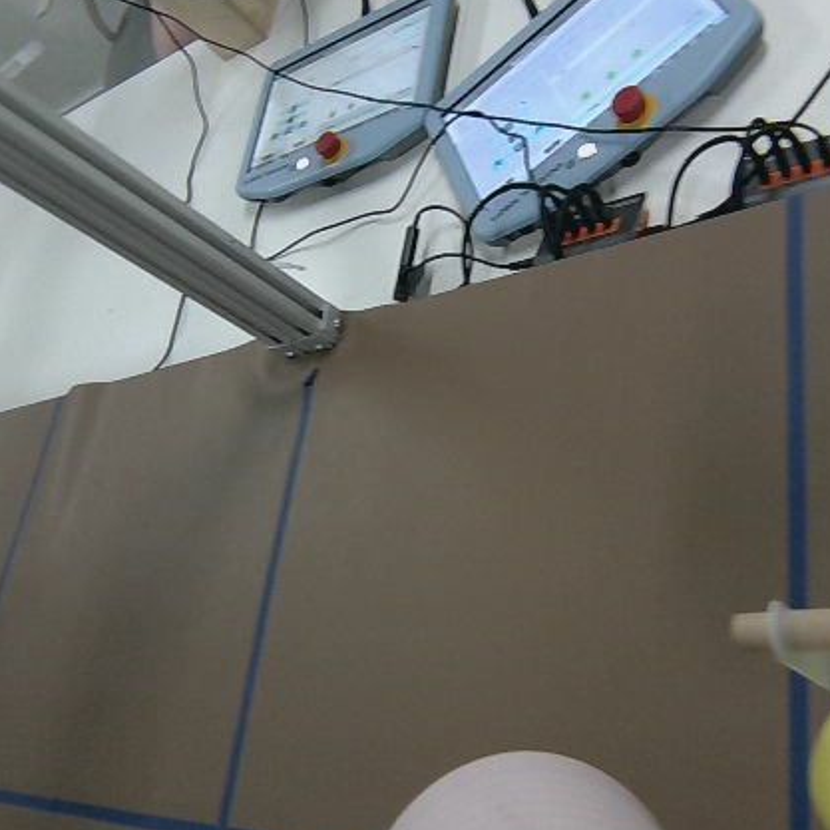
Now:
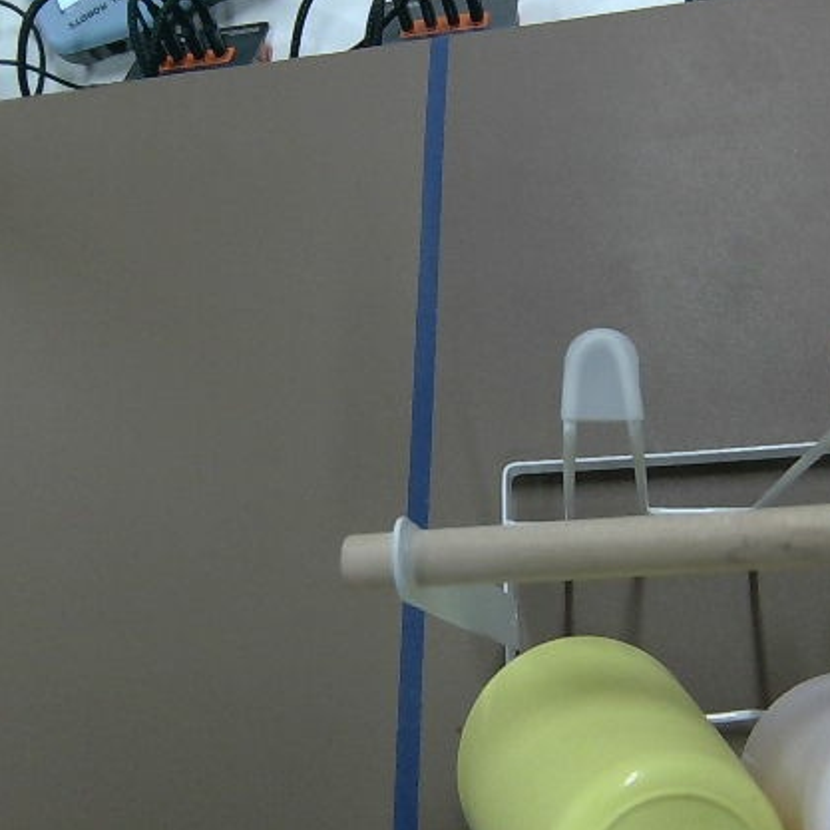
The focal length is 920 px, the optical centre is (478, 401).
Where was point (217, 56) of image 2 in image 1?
[606, 227]
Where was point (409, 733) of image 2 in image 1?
[804, 796]
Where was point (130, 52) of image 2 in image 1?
[537, 232]
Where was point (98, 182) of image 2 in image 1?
[525, 344]
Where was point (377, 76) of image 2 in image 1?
[740, 235]
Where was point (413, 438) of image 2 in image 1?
[791, 541]
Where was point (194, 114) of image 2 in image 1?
[593, 284]
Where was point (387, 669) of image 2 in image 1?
[781, 740]
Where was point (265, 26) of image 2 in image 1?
[643, 196]
